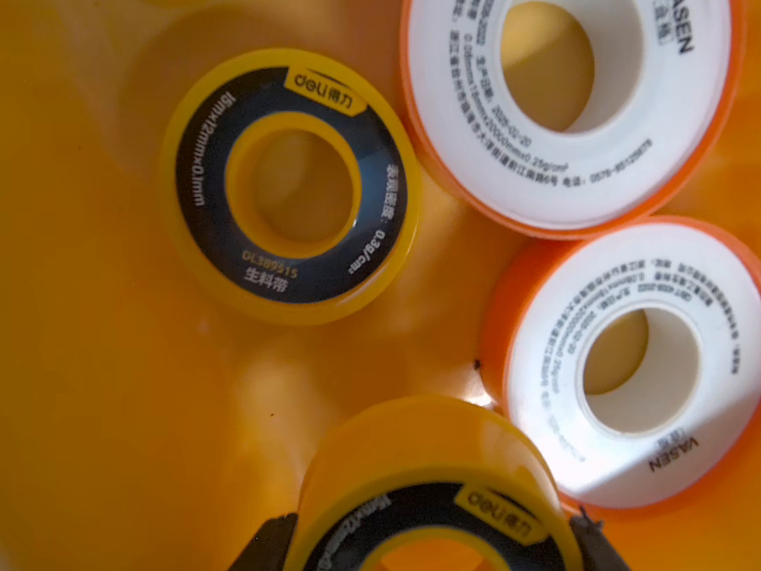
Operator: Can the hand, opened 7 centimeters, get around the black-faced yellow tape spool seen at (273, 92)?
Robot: Yes
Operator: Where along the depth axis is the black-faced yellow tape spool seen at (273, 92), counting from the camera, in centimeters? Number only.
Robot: 9.7
